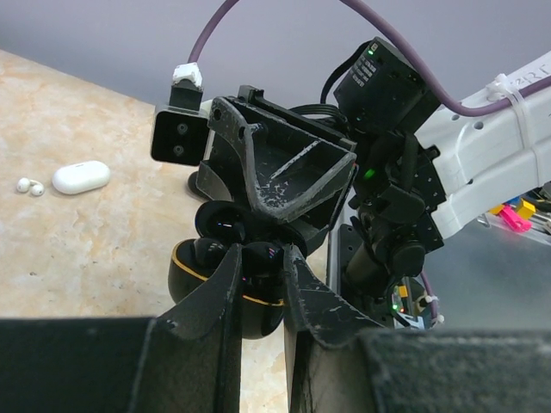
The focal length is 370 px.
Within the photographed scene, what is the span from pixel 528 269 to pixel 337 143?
0.596m

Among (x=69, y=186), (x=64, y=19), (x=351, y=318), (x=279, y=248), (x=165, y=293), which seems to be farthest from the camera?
(x=64, y=19)

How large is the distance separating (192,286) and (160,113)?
16.0 cm

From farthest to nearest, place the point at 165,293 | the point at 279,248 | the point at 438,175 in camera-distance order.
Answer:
the point at 165,293 → the point at 438,175 → the point at 279,248

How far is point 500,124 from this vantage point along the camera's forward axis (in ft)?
1.024

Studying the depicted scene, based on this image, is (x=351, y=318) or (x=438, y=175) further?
(x=438, y=175)

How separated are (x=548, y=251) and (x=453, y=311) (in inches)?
13.84

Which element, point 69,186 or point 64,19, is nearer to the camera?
point 69,186

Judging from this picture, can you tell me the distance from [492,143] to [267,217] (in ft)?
0.844

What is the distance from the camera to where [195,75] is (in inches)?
11.35

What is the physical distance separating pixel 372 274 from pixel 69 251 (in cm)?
33.6

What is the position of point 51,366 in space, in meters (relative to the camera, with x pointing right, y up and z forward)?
(-0.019, -0.013, 0.030)

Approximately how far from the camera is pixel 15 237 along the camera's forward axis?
1.229 feet

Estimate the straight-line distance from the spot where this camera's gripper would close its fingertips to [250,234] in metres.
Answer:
0.025

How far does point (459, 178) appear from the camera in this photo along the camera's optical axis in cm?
33.8

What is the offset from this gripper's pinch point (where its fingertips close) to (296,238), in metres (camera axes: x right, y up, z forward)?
(0.015, 0.003, 0.041)

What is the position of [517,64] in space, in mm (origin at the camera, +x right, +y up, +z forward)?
(384, 225, 595)

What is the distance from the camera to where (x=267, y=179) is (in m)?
0.189

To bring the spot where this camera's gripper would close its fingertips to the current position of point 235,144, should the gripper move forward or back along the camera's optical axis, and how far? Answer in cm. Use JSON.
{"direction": "forward", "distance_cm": 7.7}

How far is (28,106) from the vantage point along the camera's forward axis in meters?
0.533

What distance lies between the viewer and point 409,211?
0.339 metres

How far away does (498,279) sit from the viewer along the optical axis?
1.961 ft

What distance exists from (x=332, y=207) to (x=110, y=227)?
30.2 centimetres

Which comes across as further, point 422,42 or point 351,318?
point 422,42

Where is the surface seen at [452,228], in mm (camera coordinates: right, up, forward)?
(176, -22, 374)

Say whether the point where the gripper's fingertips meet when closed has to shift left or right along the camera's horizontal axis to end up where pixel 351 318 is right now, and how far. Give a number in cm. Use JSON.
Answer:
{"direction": "right", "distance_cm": 2.0}

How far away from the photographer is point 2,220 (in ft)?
1.259
